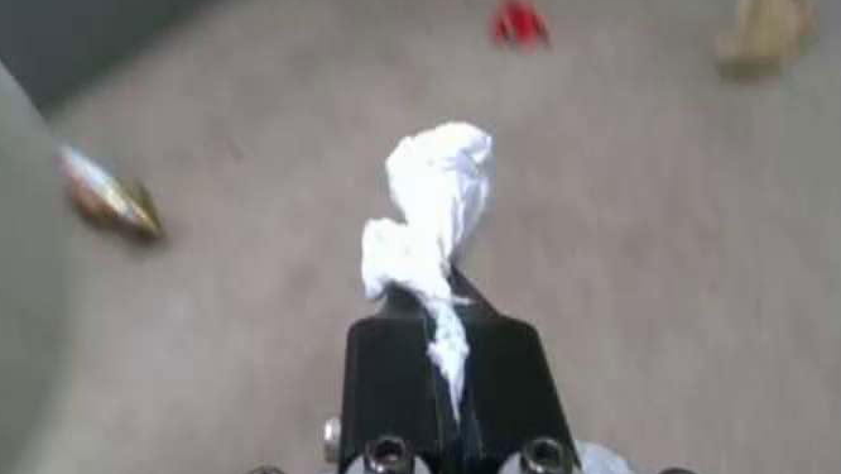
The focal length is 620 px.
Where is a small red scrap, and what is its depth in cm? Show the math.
Position in the image: (520, 25)
Opposite edges: (494, 21), (542, 21)
Apparent span = 542 − 494 = 48 px
Physical span ≈ 7.3 cm
Distance = focal length × physical span ÷ apparent span = 620 × 7.3 ÷ 48 = 94.3 cm
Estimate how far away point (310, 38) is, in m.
1.011
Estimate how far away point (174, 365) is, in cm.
59.3
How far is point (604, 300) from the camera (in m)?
0.609
